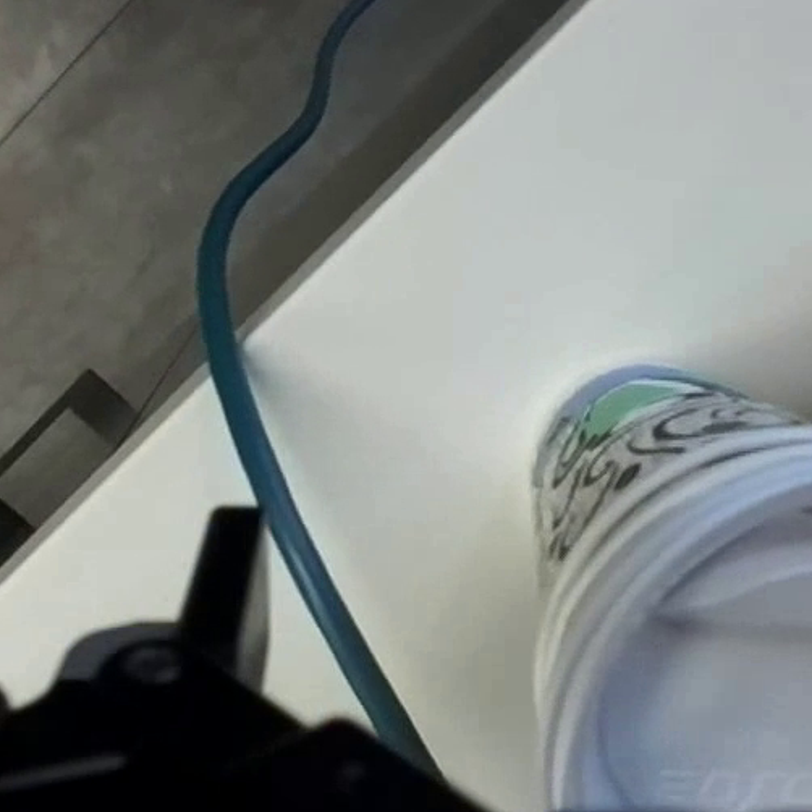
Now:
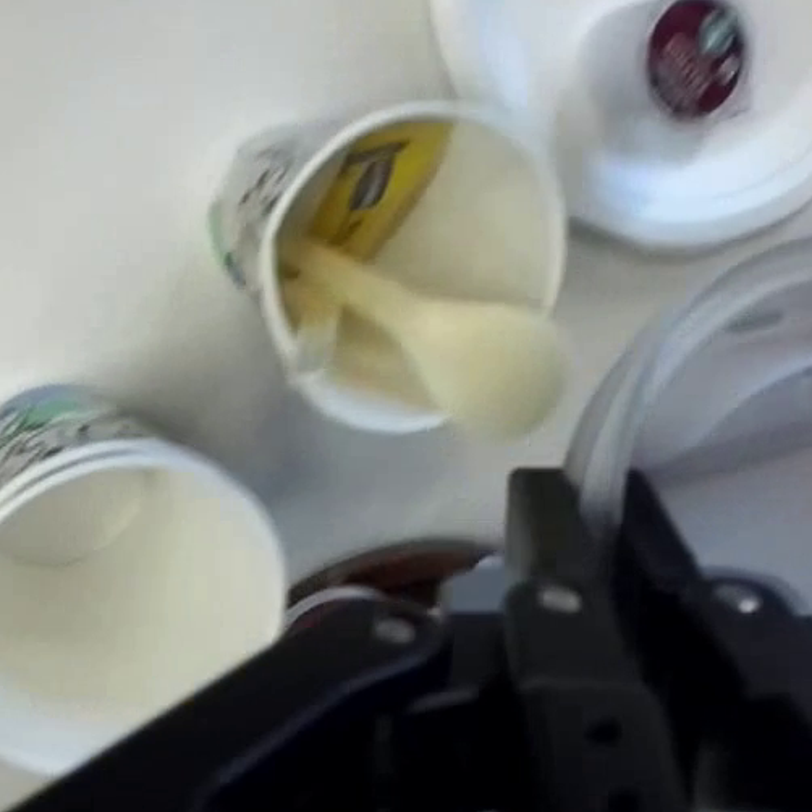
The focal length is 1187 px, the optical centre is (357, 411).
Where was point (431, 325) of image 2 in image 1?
out of view
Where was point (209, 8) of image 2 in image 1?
out of view
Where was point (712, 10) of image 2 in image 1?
out of view
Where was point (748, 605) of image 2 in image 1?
on the gripper
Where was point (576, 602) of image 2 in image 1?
on the gripper
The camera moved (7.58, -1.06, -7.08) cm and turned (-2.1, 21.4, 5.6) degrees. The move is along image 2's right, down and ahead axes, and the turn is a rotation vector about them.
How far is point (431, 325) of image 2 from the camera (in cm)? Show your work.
Same point in image 1: out of view, so can't triangulate
Depth ≈ 33.2 cm
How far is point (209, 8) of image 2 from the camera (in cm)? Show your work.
Same point in image 1: out of view, so can't triangulate
Depth ≈ 38.6 cm
